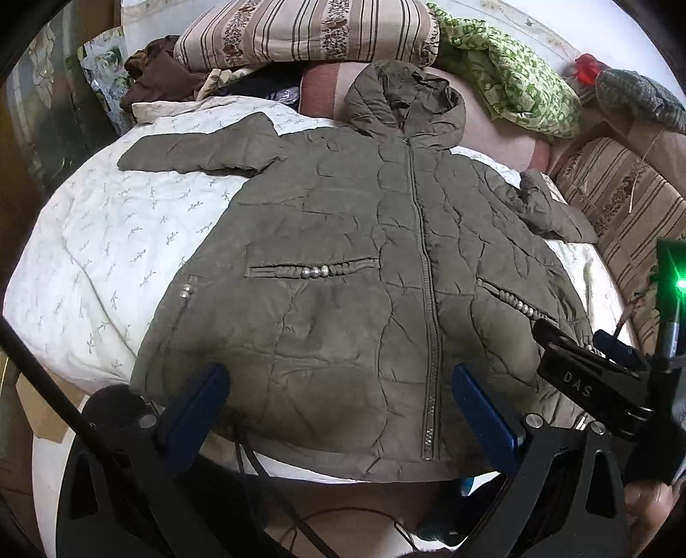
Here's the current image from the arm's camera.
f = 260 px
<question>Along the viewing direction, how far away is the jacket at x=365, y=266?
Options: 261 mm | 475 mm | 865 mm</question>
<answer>261 mm</answer>
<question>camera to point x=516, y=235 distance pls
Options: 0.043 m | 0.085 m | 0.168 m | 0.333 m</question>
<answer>0.333 m</answer>
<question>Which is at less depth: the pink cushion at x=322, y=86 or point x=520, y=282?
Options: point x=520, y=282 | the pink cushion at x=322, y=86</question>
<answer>point x=520, y=282</answer>
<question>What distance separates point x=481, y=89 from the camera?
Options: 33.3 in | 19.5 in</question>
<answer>19.5 in</answer>
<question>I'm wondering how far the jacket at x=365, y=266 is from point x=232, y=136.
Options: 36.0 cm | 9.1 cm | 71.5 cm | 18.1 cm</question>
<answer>36.0 cm</answer>
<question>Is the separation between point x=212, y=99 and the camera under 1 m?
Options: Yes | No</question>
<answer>Yes</answer>
